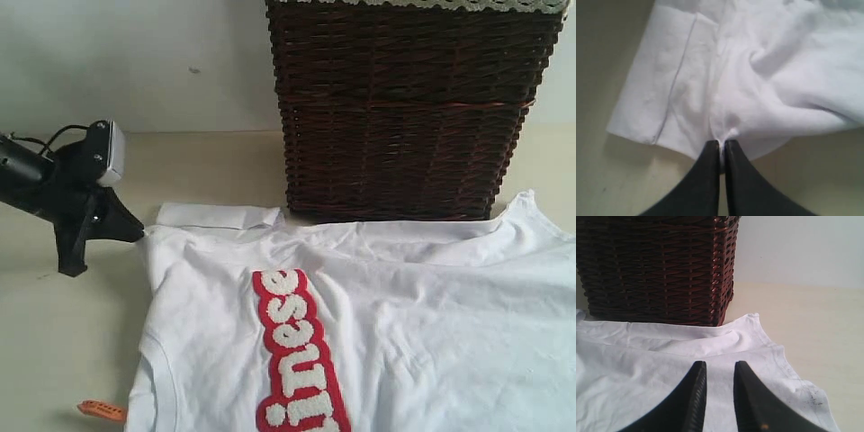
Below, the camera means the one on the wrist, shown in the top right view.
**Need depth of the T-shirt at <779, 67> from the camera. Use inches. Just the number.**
7.5

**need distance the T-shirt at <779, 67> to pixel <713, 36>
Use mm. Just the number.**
71

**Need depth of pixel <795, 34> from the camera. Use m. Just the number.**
0.193

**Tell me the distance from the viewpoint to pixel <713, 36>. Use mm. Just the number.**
216

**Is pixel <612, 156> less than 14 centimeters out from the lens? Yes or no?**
No.

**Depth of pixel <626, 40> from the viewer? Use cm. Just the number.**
23.0

